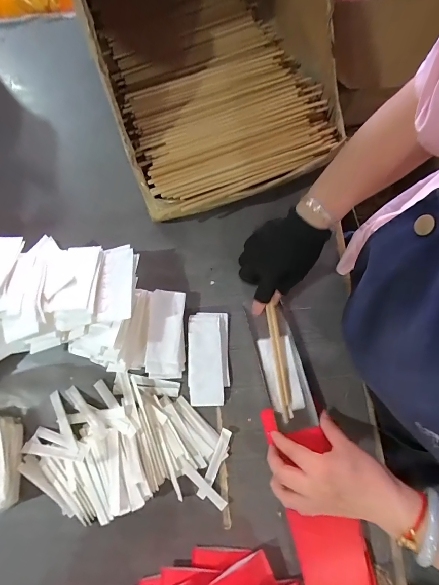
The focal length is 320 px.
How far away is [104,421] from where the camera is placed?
16.34 inches

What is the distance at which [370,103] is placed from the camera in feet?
2.344

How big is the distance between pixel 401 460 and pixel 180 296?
0.381 meters

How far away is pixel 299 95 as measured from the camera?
1.522 ft

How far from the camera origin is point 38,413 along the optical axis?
1.452 feet

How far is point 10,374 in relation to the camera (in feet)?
1.495

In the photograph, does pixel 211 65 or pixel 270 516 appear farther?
pixel 211 65

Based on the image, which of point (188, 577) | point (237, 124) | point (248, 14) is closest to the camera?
point (188, 577)

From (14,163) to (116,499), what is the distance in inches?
20.53

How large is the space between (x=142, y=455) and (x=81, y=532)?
12.8 centimetres

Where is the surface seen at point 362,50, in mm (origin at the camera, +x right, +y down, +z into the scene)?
(278, -469, 618)

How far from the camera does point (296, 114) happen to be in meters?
0.453

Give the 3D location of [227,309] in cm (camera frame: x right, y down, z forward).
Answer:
(1.1, 2.5, 45.9)

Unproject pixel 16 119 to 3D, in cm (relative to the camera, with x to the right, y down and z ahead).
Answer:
(-33.7, -28.7, 52.7)

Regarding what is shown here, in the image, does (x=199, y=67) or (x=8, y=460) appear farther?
(x=199, y=67)

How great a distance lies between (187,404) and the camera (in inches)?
16.88

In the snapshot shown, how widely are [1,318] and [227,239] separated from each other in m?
0.309

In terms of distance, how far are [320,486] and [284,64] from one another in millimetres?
586

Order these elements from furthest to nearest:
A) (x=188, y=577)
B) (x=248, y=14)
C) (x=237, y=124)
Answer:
(x=248, y=14), (x=237, y=124), (x=188, y=577)

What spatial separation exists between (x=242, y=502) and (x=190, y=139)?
494 millimetres

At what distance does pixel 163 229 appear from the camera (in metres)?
0.485

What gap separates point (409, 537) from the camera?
11.79 inches
